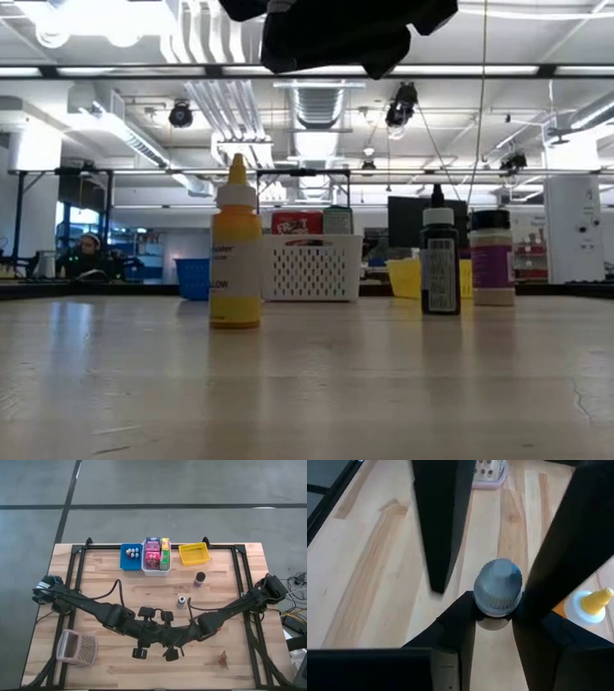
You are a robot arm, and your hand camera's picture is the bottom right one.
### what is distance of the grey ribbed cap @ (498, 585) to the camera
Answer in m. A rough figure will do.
0.08 metres

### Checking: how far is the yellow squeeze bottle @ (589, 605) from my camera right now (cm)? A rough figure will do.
17 centimetres

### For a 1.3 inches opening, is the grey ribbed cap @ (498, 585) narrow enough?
yep

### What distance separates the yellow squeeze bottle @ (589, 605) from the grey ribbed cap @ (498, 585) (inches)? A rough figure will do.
5 inches

